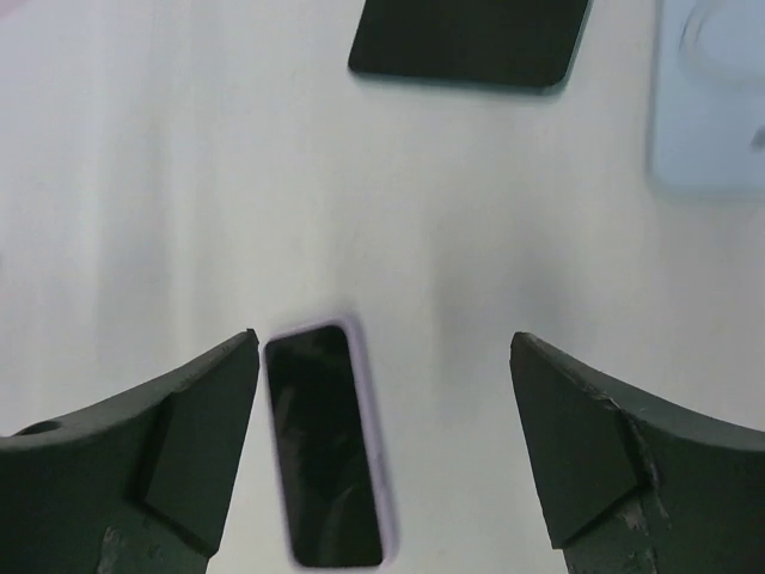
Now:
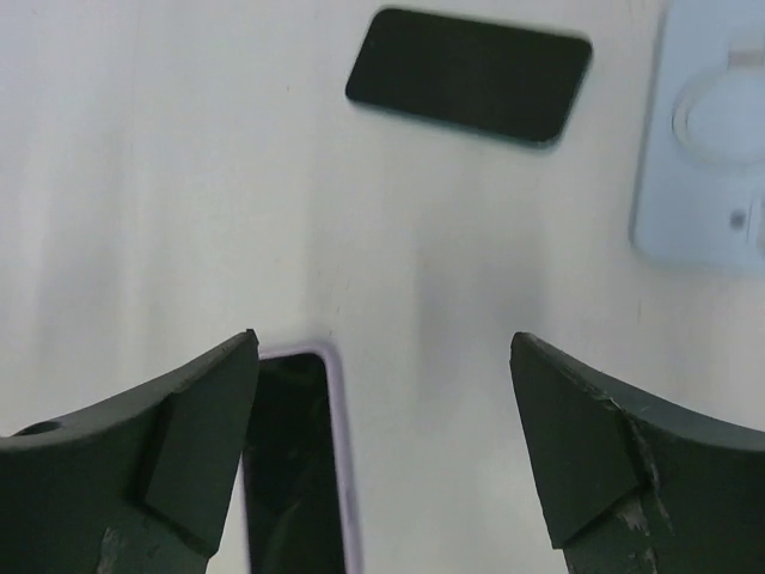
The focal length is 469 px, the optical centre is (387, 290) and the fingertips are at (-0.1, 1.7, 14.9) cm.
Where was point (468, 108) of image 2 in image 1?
[470, 63]
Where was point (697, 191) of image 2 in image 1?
[713, 113]
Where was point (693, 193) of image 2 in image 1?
[709, 115]
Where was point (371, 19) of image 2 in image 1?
out of view
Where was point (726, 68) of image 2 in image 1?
out of view
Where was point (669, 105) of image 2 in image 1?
[678, 25]
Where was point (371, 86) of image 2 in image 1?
[373, 56]
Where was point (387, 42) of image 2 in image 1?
[386, 9]
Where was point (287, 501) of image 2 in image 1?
[338, 487]
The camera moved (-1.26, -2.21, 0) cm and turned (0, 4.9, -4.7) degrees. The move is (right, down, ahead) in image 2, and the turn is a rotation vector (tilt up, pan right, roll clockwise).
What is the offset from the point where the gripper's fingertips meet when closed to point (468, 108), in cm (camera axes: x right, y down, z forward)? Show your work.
Same point in image 1: (470, 63)
Lens distortion: small
Without the rotation = (470, 63) rotated by (0, -4.9, 4.7) degrees = (447, 72)
Parallax in y = 72 - 108 = -36 px
Pixels from centre = 72 - 290 = -218 px
Depth = (focal length * move down - pixels from centre * move ahead) / parallax = (469 * (-2.21) - (-218) * 0) / (-36) = (-1036.49 - 0) / (-36) = -1036.49 / (-36) = 28.8 cm
Right of the camera = (x - centre x) * depth / focal length = (468 - 387) * 28.8 / 469 = 5.0 cm
Down from the camera = (y - centre y) * depth / focal length = (108 - 290) * 28.8 / 469 = -11.2 cm
Offset = (right, down, depth) - fingertips = (5.0, -11.2, 28.8) - (-0.1, 1.7, 14.9) = (5.1, -12.9, 13.9) cm
Between the fingers? no
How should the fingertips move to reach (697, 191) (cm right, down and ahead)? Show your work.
Same point in image 1: (713, 113)
Lens distortion: small
Without the rotation = (713, 113) rotated by (0, -4.9, 4.7) degrees = (669, 147)
Parallax in y = 147 - 191 = -44 px
Pixels from centre = 147 - 290 = -143 px
Depth = (focal length * move down - pixels from centre * move ahead) / parallax = (469 * (-2.21) - (-143) * 0) / (-44) = (-1036.49 - 0) / (-44) = -1036.49 / (-44) = 23.6 cm
Right of the camera ~ 15.8 cm
Down from the camera ~ -5.0 cm
Offset = (right, down, depth) - fingertips = (15.8, -5.0, 23.6) - (-0.1, 1.7, 14.9) = (15.9, -6.7, 8.7) cm
Between the fingers? no
